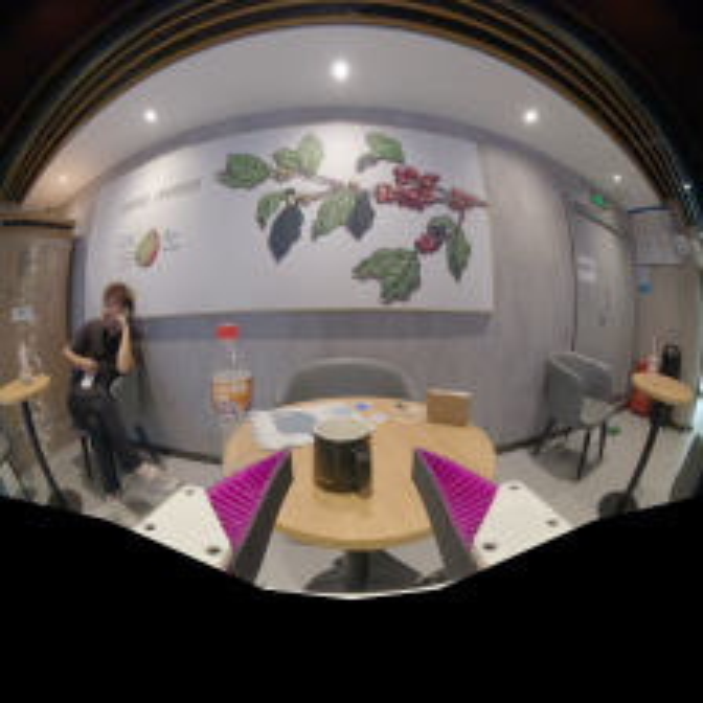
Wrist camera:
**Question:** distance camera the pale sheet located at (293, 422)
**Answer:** 64 centimeters

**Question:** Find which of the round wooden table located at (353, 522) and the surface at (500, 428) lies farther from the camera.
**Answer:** the surface at (500, 428)

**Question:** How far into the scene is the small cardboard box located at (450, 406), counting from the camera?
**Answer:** 61 centimeters

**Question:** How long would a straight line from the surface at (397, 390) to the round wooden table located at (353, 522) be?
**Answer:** 100 centimeters

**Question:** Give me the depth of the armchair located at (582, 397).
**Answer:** 115 centimeters

